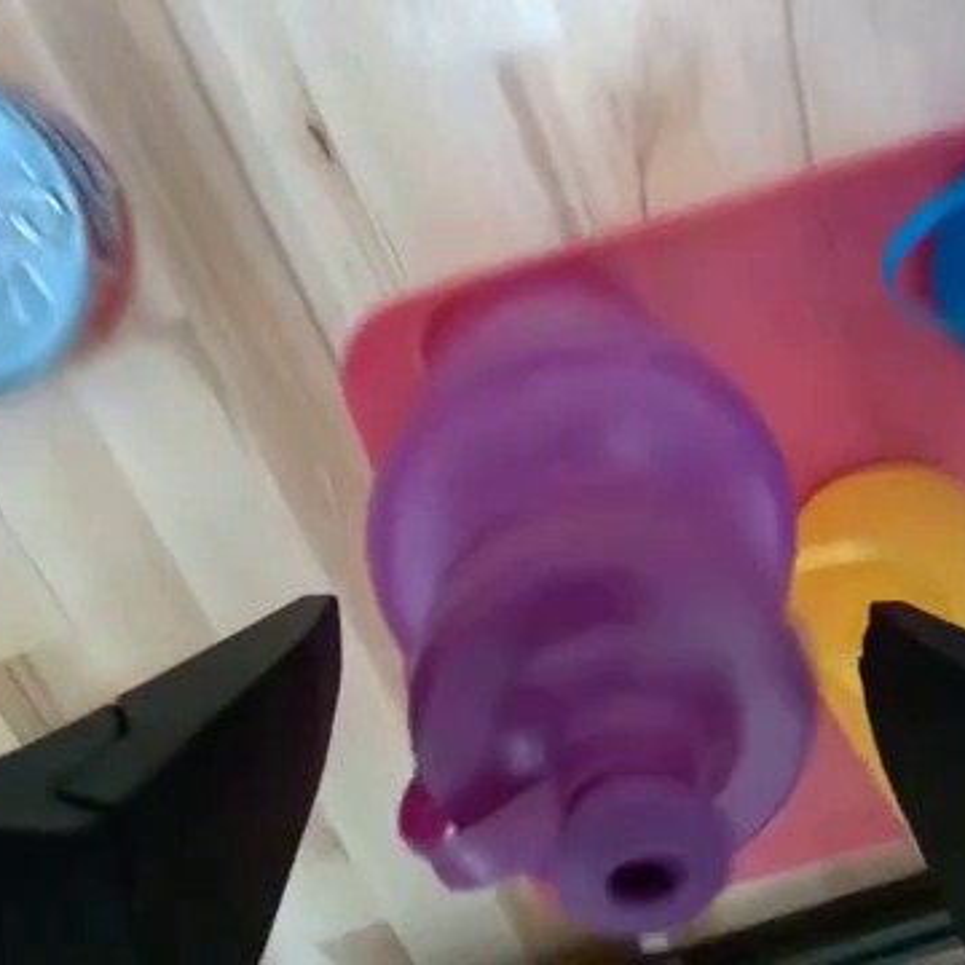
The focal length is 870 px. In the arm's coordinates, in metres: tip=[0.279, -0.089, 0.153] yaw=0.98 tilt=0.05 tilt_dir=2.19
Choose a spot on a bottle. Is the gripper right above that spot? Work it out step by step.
Bottle: at (580, 518)
Spot straight below the gripper: (602, 635)
Gap right in the image ≈ -0.002 m
Gap up in the image ≈ 0.014 m
Image right, in the arm's axes = (cos(yaw), sin(yaw)) = (cos(0.98), sin(0.98)) = (0.557, 0.830)
Image up, in the arm's axes = (-sin(yaw), cos(yaw)) = (-0.830, 0.557)
Move = gap right × image right + gap up × image up = -0.002 × (0.557, 0.830) + 0.014 × (-0.830, 0.557) = (-0.013, 0.006) m
Goal = tip + move = (0.279, -0.089) + (-0.013, 0.006) = (0.266, -0.083) m
Distance to move = √((-0.013)² + 0.006²) = 0.014 m
Lined up (within 0.02 m)? 0.014 < 0.02, so yes
